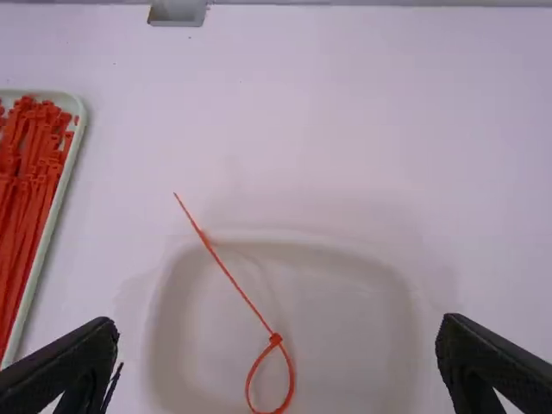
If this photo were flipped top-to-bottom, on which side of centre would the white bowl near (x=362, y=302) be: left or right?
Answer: right
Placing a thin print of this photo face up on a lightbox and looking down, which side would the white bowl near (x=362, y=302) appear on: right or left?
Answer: right
